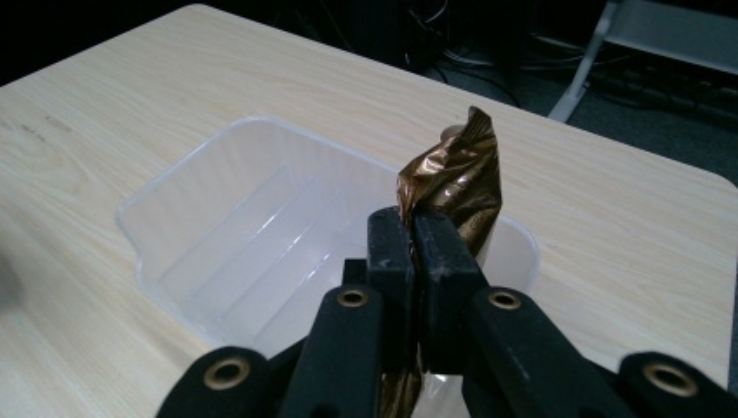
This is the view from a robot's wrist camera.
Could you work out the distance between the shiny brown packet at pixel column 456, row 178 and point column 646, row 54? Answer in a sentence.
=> The segment joining the shiny brown packet at pixel column 456, row 178 and point column 646, row 54 has a length of 204 centimetres.
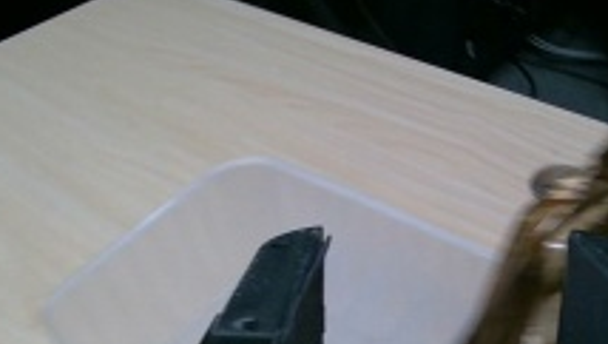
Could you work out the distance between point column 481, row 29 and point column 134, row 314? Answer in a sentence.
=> The segment joining point column 481, row 29 and point column 134, row 314 has a length of 160 centimetres.
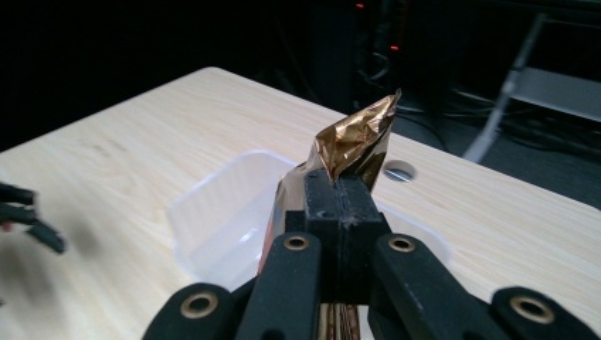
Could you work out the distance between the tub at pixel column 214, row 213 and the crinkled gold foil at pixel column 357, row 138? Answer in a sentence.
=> The segment joining the tub at pixel column 214, row 213 and the crinkled gold foil at pixel column 357, row 138 has a length of 27 centimetres.
